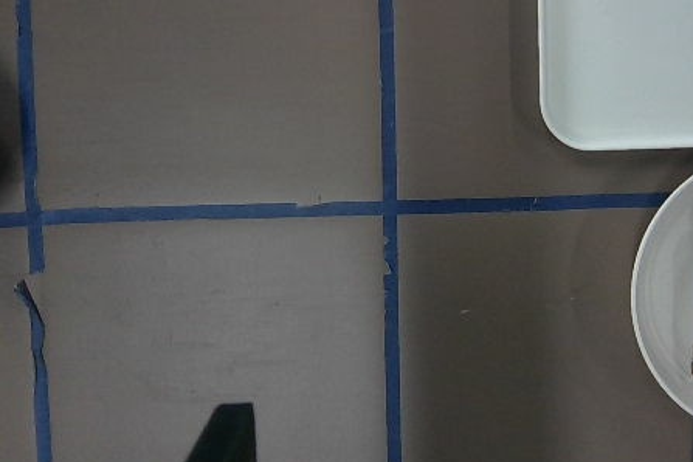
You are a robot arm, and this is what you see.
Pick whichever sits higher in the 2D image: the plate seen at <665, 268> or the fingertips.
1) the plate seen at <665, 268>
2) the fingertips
1
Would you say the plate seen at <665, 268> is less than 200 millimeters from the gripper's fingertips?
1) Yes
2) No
2
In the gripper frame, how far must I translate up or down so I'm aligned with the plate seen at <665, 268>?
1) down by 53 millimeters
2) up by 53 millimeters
1
